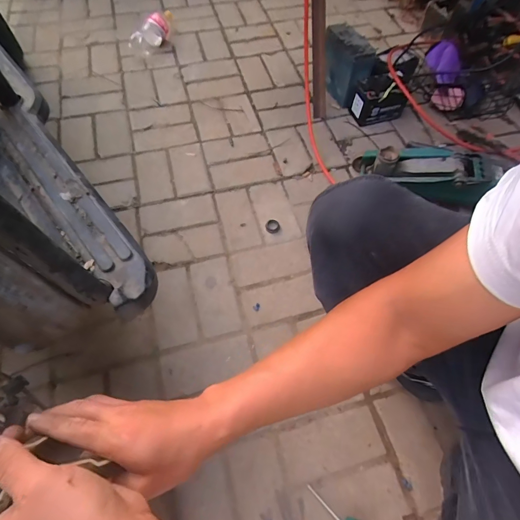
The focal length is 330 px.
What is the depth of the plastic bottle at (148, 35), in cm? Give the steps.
Edge pixels: (171, 13), (138, 50)
Real span ≈ 18.2 cm
Apparent span = √((171 − 138)² + (50 − 13)²) = 50 px
Depth = focal length × real span / apparent span = 330 × 18.2 / 50 = 120.1 cm
